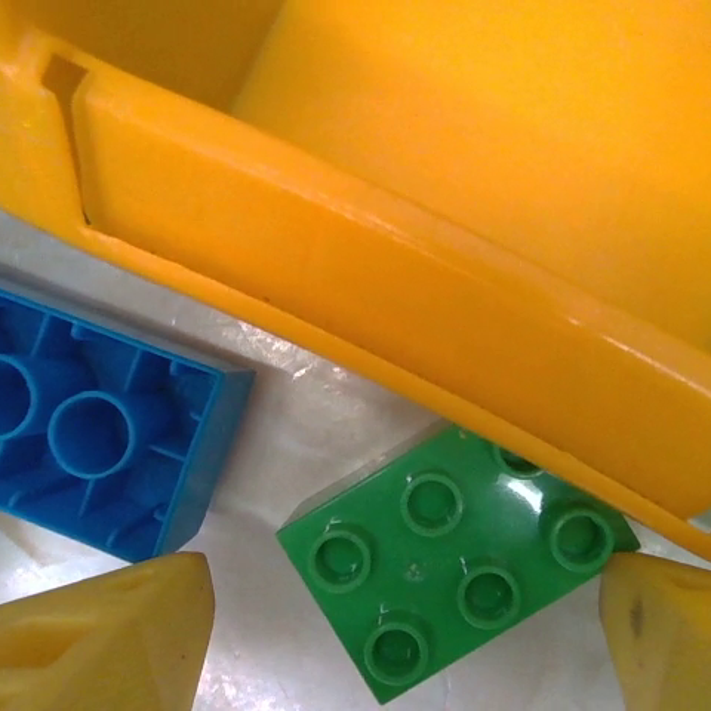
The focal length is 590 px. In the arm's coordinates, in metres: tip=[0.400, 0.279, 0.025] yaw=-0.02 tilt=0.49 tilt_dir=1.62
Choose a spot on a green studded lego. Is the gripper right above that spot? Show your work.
Green studded lego: pixel (427, 556)
Where the gripper would land: (410, 581)
Gap right in the image: about 0.003 m
Gap up in the image: about 0.005 m
Image right, in the arm's axes = (cos(yaw), sin(yaw)) = (cos(-0.02), sin(-0.02)) = (1.000, -0.020)
Image up, in the arm's axes = (-sin(yaw), cos(yaw)) = (0.020, 1.000)
Move = gap right * image right + gap up * image up = 0.003 * (1.000, -0.020) + 0.005 * (0.020, 1.000) = (0.003, 0.005) m
Target = tip + move = (0.400, 0.279) + (0.003, 0.005) = (0.403, 0.284) m
Length of the move = sqrt(0.003^2 + 0.005^2) = 0.006 m
Lined up (within 0.02 m)? 0.006 < 0.02, so yes
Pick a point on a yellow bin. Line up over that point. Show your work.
Yellow bin: pixel (581, 222)
Where the gripper would land: (410, 581)
Gap right in the image: about 0.031 m
Gap up in the image: about 0.061 m
Image right, in the arm's axes = (cos(yaw), sin(yaw)) = (cos(-0.02), sin(-0.02)) = (1.000, -0.020)
Image up, in the arm's axes = (-sin(yaw), cos(yaw)) = (0.020, 1.000)
Move = gap right * image right + gap up * image up = 0.031 * (1.000, -0.020) + 0.061 * (0.020, 1.000) = (0.032, 0.060) m
Target = tip + move = (0.400, 0.279) + (0.032, 0.060) = (0.432, 0.339) m
Length of the move = sqrt(0.032^2 + 0.060^2) = 0.068 m
Lined up before the move (within 0.02 m)? 0.068 >= 0.02, so no
